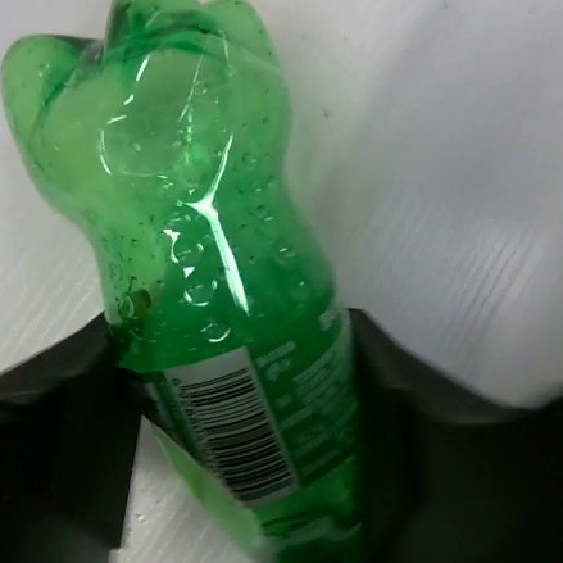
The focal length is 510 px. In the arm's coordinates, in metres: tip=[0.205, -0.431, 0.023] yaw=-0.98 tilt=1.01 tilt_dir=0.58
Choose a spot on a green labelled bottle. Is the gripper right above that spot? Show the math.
Green labelled bottle: at (195, 204)
Spot straight below the gripper: (248, 316)
Error right in the image ≈ -0.010 m
Error up in the image ≈ 0.022 m
Image right, in the arm's axes = (cos(yaw), sin(yaw)) = (cos(-0.98), sin(-0.98)) = (0.557, -0.830)
Image up, in the arm's axes = (-sin(yaw), cos(yaw)) = (0.830, 0.557)
Move = error right × image right + error up × image up = -0.010 × (0.557, -0.830) + 0.022 × (0.830, 0.557) = (0.013, 0.021) m
Goal = tip + move = (0.205, -0.431) + (0.013, 0.021) = (0.218, -0.410) m
Distance to move = √(0.013² + 0.021²) = 0.025 m
Lined up (within 0.02 m)? 0.025 ≥ 0.02, so no
